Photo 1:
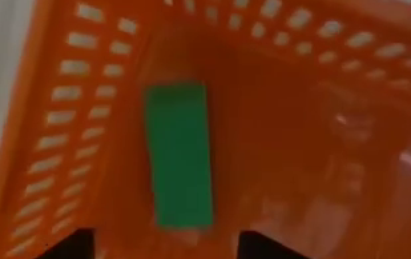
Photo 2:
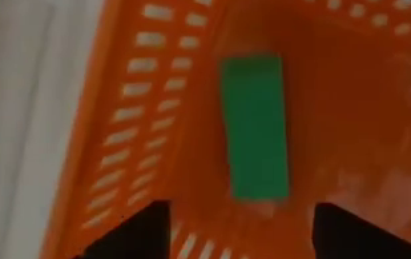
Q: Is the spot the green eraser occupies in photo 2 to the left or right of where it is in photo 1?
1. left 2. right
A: 2
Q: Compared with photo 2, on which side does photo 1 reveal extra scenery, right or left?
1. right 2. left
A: 1
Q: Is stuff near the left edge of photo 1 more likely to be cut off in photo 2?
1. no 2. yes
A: 1
